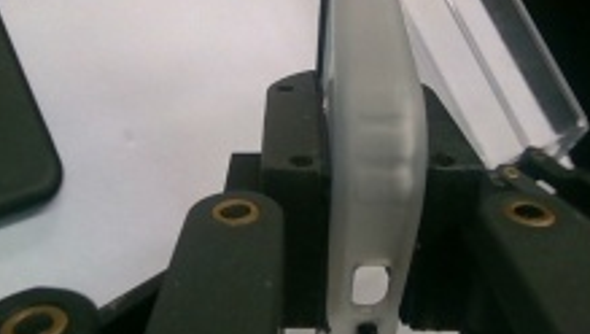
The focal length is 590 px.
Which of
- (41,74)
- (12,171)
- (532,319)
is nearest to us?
(532,319)

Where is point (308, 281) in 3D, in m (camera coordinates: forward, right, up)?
(0.087, 0.002, -0.017)

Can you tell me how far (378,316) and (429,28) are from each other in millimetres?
379

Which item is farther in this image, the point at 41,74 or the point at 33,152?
the point at 41,74

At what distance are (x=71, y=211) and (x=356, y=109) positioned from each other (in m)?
0.160

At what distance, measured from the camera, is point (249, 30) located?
30.5 cm

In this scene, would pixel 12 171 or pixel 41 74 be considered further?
pixel 41 74

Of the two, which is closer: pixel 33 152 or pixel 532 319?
pixel 532 319

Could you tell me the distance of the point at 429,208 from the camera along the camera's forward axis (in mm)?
82

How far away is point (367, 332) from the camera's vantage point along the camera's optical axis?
89 mm

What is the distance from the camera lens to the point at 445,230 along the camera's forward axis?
83 mm

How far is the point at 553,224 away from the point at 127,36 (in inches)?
8.56

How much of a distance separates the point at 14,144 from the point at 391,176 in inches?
6.26

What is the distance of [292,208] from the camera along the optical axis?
84 mm

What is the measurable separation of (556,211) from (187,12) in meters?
0.235

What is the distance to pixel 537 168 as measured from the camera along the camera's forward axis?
22.0 centimetres

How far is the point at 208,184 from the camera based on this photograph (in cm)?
25.4

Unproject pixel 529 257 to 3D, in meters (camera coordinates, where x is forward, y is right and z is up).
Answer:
(0.066, 0.026, -0.010)

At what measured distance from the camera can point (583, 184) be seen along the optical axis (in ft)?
0.684

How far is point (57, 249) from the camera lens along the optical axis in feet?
0.665

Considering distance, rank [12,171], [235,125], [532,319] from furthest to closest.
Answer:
1. [235,125]
2. [12,171]
3. [532,319]

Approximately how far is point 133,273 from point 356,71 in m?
0.160

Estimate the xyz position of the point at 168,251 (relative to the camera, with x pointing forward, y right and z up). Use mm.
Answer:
(230, -49, -33)
